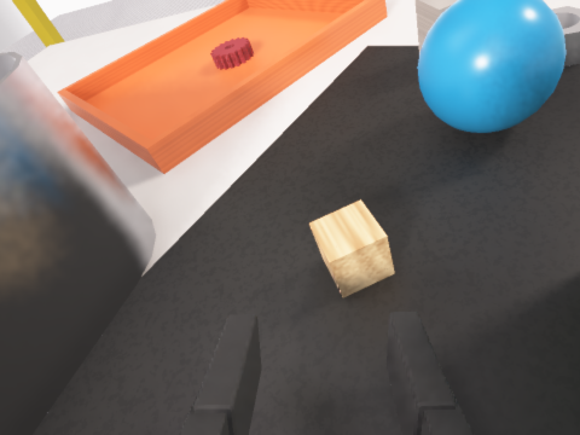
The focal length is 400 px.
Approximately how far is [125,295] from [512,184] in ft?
0.537

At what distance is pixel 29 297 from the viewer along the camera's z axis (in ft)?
0.450

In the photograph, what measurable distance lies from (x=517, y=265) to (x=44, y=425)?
0.168 metres

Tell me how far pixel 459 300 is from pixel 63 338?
0.454ft

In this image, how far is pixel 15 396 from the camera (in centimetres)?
13.4

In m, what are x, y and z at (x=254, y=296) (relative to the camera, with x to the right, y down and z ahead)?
(-0.013, 0.030, 0.151)

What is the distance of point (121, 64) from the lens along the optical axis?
369 mm

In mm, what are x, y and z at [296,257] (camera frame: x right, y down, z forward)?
(3, 16, 158)

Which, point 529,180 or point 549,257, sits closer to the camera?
point 549,257

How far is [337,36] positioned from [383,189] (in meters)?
0.163

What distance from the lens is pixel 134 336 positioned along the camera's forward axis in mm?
156

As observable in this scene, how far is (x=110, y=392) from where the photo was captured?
0.465ft

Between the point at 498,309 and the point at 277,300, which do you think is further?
the point at 277,300

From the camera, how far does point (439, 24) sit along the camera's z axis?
15.3 cm

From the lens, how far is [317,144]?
0.210 m

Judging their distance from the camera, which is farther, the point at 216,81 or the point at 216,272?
the point at 216,81

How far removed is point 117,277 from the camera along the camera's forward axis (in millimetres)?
167
